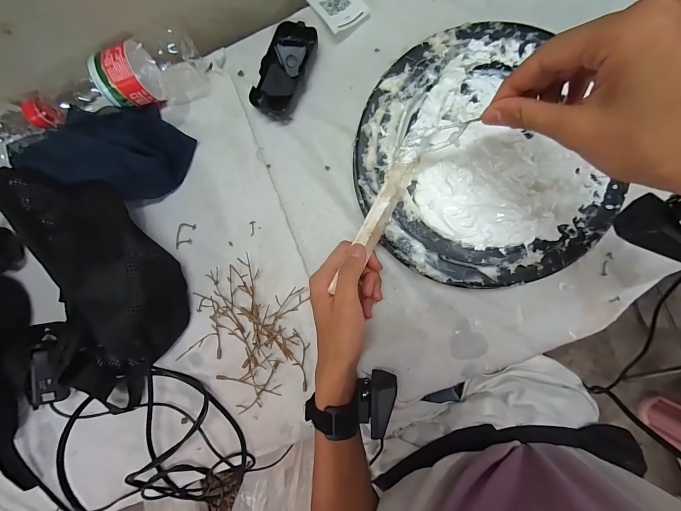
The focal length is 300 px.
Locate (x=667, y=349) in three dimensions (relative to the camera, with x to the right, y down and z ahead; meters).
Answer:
(1.018, 0.295, 0.949)

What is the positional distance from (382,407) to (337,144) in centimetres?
30.6

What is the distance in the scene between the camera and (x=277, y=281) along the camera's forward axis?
0.371 meters

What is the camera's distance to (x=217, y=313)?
14.87 inches

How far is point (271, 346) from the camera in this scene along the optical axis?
376mm

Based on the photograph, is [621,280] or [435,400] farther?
[435,400]

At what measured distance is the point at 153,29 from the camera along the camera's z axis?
357mm

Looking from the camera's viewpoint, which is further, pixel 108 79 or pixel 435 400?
pixel 435 400

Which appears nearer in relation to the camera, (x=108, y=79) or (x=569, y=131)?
(x=569, y=131)

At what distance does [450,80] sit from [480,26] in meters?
0.075

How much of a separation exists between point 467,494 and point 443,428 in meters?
0.115

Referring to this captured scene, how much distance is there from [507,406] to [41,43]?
70.0cm

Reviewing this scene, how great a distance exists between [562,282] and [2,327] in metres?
0.655

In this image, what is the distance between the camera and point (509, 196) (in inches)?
12.36

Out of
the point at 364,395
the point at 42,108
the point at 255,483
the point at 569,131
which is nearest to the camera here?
the point at 569,131

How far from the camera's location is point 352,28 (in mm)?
364

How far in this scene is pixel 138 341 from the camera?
0.338 metres

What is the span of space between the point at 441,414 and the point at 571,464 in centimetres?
14.9

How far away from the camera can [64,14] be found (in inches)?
12.55

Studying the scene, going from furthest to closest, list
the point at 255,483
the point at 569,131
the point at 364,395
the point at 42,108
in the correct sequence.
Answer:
the point at 255,483 > the point at 42,108 > the point at 364,395 > the point at 569,131

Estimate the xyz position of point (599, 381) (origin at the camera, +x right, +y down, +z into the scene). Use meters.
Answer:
(0.877, 0.428, 1.034)

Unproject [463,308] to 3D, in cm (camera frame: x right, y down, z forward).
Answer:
(14.3, 6.2, 35.5)

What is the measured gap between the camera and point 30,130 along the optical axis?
0.385 metres
